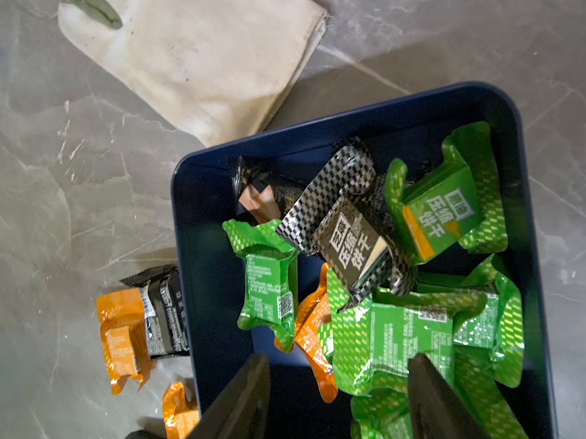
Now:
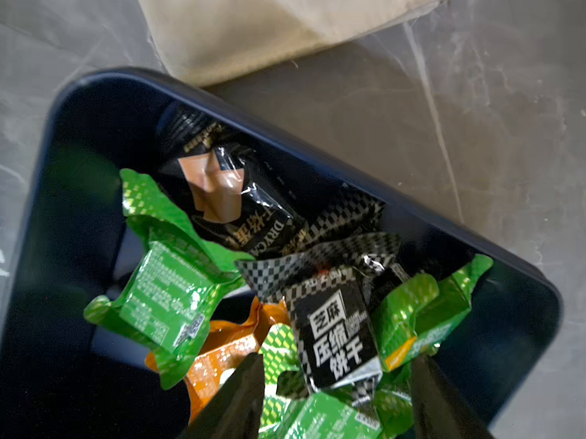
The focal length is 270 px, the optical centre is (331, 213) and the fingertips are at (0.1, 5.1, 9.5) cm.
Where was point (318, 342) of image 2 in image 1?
[340, 253]
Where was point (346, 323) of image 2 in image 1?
[352, 229]
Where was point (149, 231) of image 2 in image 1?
[247, 253]
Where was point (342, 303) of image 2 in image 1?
[345, 219]
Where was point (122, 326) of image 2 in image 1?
[253, 321]
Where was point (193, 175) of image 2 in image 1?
[247, 204]
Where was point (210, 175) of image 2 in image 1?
[255, 198]
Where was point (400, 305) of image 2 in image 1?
[390, 196]
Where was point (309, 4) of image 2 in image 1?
[264, 84]
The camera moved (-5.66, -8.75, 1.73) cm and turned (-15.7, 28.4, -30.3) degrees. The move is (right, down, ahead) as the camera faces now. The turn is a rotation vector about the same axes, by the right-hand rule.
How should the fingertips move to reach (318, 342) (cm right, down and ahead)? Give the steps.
In image 1: (340, 253)
Lens distortion: small
With the camera's turn undone = (340, 253) rotated by (15.7, -28.4, 30.3) degrees = (198, 141)
Shift in y = 141 - 342 = -201 px
Pixels from centre = 141 - 213 = -72 px
Depth = (focal length × move down - pixels from centre × move ahead) / shift = (270 × (-8.75) - (-72) × 1.73) / (-201) = (-2362.5 - (-124.56)) / (-201) = -2237.94 / (-201) = 11.1 cm
Right of the camera ≈ -0.6 cm
Down from the camera ≈ 5.0 cm
From the fingertips = (right, down, depth) - fingertips = (-0.6, 5.0, 11.1) - (0.1, 5.1, 9.5) = (-0.7, -0.1, 1.6) cm
Would the fingertips close on that exact spot? maybe
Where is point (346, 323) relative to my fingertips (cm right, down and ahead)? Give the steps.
In image 1: (352, 229)
Lens distortion: small
With the camera's turn undone = (352, 229) rotated by (15.7, -28.4, 30.3) degrees = (225, 125)
Shift in y = 125 - 323 = -198 px
Pixels from centre = 125 - 213 = -88 px
Depth = (focal length × move down - pixels from centre × move ahead) / shift = (270 × (-8.75) - (-88) × 1.73) / (-198) = (-2362.5 - (-152.24)) / (-198) = -2210.26 / (-198) = 11.2 cm
Right of the camera ≈ 0.6 cm
Down from the camera ≈ 4.3 cm
From the fingertips = (right, down, depth) - fingertips = (0.6, 4.3, 11.2) - (0.1, 5.1, 9.5) = (0.5, -0.8, 1.7) cm
Would the fingertips close on that exact spot? no
